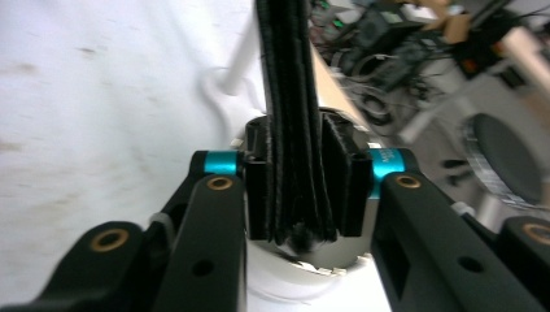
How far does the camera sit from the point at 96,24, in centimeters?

I'd say 29.0 centimeters.

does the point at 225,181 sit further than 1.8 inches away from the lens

yes

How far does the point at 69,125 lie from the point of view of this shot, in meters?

The point at 69,125 sits about 0.234 meters away.

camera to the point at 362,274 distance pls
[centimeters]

Looks like 29.1 centimeters.

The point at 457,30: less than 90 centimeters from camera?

no

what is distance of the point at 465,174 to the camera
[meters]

Roughly 0.933 meters.

